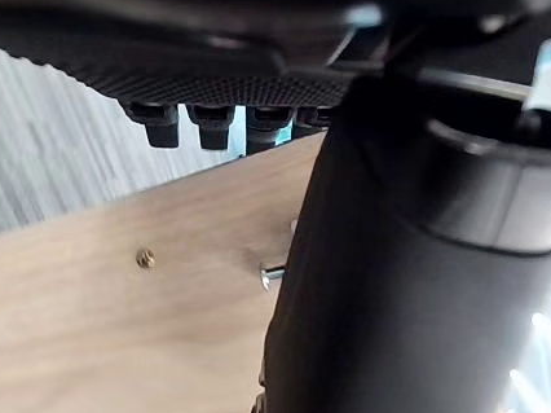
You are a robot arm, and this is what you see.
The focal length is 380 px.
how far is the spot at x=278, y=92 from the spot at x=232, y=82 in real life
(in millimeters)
approx 8 mm
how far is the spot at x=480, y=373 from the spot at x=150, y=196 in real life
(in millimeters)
approx 115 mm
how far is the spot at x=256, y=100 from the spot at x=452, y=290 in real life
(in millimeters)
approx 45 mm
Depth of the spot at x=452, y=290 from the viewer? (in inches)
Close to 1.8 in.
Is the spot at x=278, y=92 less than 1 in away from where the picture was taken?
no
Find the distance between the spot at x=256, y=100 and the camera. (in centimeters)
The camera is 7.0 cm from the spot at x=256, y=100.
